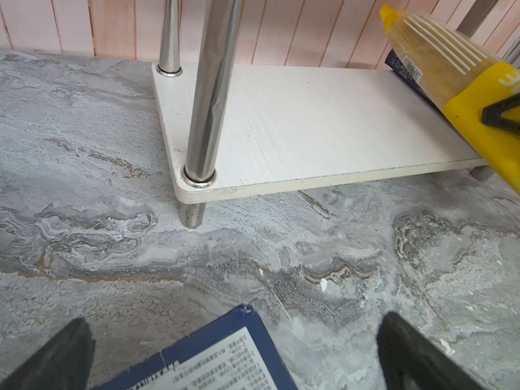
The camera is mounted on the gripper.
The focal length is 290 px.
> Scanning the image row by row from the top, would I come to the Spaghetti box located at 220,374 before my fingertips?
No.
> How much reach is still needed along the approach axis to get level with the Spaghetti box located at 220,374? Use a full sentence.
Along the tool axis, the Spaghetti box located at 220,374 sits beyond the tool tip by 3 cm.
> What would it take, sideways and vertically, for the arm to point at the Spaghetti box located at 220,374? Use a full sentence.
The horizontal and vertical correction to target the Spaghetti box located at 220,374 is 1 cm to the left and 7 cm down.
